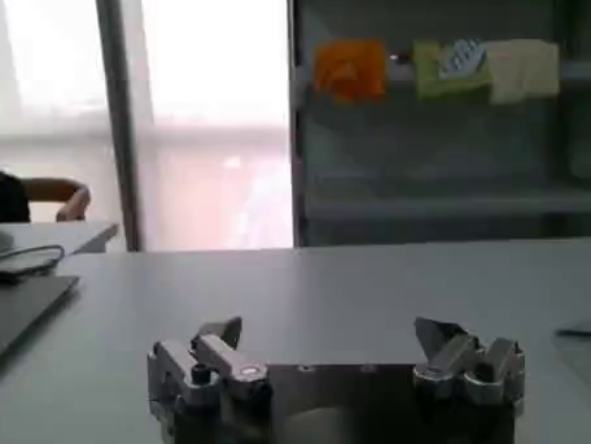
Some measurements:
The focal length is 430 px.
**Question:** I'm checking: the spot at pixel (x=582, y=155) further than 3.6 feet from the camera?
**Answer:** Yes.

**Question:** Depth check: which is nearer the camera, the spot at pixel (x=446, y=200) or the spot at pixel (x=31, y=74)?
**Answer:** The spot at pixel (x=446, y=200).

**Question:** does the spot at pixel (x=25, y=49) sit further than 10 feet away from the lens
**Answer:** No.

